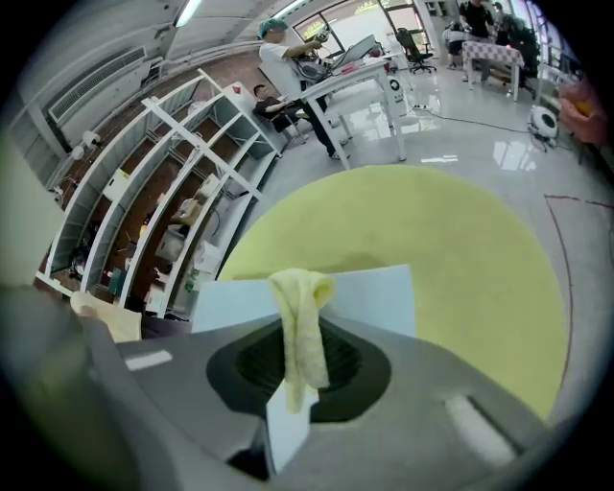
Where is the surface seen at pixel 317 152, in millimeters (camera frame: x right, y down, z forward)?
(189, -1187, 1765)

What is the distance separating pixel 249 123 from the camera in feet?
6.094

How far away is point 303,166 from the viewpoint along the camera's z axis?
178.0 cm

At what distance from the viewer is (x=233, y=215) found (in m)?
1.886

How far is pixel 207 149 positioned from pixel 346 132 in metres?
1.653

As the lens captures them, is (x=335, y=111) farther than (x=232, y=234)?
No

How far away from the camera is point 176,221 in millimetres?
1295

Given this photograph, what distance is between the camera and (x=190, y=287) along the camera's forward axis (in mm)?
1320

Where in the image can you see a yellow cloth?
(301, 316)

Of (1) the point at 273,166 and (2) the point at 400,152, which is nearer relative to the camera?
(2) the point at 400,152

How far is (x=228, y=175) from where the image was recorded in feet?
5.309

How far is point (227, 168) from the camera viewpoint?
1592 mm

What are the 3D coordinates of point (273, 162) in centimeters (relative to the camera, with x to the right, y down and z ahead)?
(-52.3, -141.6, 239.1)

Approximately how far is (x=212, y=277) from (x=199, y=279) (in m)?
0.155

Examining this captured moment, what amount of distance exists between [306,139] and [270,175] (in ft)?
2.933

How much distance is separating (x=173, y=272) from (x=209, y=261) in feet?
1.336

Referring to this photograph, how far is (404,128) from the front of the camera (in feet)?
3.662
